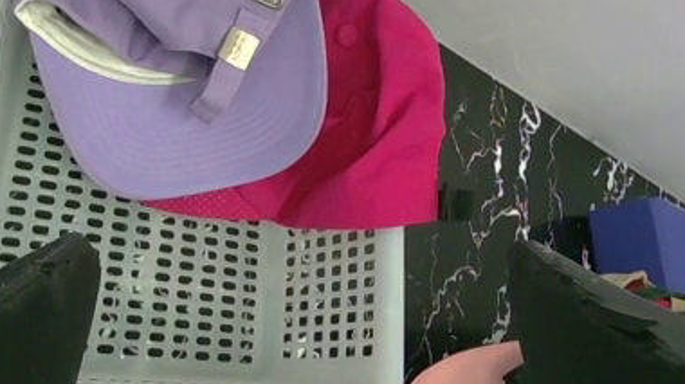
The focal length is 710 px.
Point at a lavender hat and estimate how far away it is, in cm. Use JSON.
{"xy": [170, 8], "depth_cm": 40.4}
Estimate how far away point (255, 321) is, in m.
0.479
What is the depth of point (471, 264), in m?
0.612
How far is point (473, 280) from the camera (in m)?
0.608
